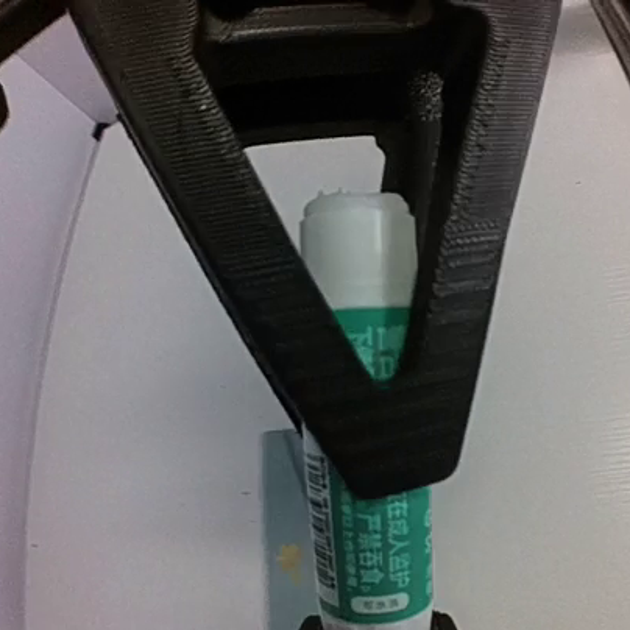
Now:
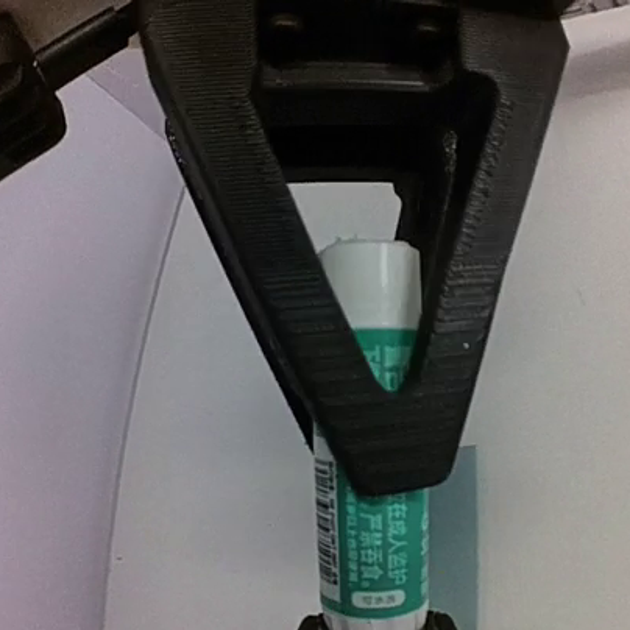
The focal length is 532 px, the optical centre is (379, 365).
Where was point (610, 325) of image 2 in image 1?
[532, 291]
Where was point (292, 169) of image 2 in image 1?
moved
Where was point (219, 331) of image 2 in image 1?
[127, 304]
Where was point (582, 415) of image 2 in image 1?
[504, 384]
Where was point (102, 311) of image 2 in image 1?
[8, 287]
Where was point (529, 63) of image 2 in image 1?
moved
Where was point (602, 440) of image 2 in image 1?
[526, 409]
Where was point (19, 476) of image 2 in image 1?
out of view
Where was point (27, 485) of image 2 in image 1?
out of view
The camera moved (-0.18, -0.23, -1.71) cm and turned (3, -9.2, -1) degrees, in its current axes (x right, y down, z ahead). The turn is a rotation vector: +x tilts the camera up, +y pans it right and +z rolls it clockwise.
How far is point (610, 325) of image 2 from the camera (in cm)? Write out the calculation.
In image 1: (532, 291)
Lens distortion: too large to triangulate
Depth ≈ 37.9 cm
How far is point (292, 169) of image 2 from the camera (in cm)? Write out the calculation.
In image 1: it moved, so can't triangulate
Depth ≈ 10.4 cm
